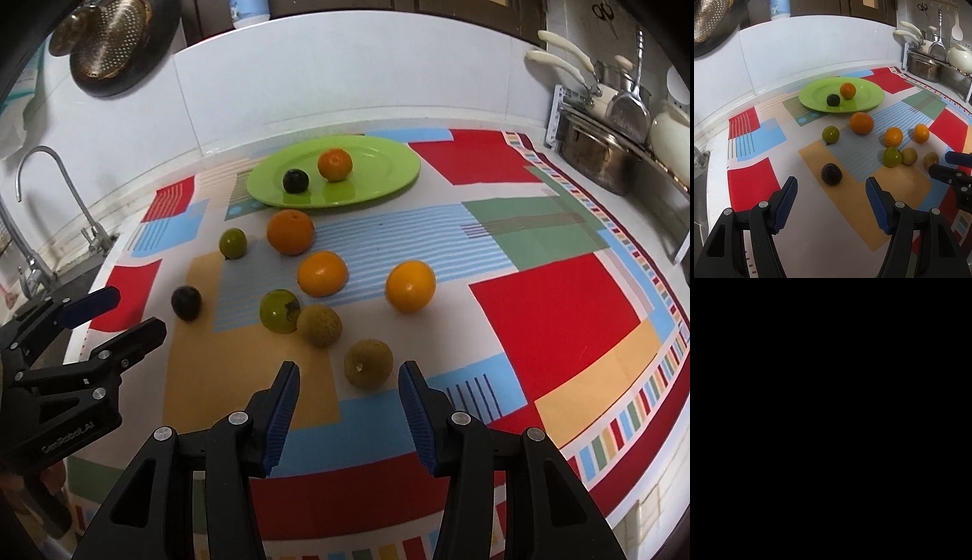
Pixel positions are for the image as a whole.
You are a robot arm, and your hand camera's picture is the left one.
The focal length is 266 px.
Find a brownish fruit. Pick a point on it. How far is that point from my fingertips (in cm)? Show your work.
Where the fingertips would meet: pixel (351, 369), depth ≈ 12.9 cm
Brownish fruit: pixel (369, 364), depth ≈ 13.3 cm
Forward = object depth - fingertip depth = 13.3 - 12.9 = 0.4 cm
Right of the fingertips ≈ 0.9 cm
Down from the fingertips ≈ -0.1 cm
Distance = √(forward² + right² + down²) = √(0.4² + 0.9² + (-0.1)²) = 1.0 cm
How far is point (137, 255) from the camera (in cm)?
25.5
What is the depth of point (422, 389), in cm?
8.9
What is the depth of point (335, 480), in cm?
11.4
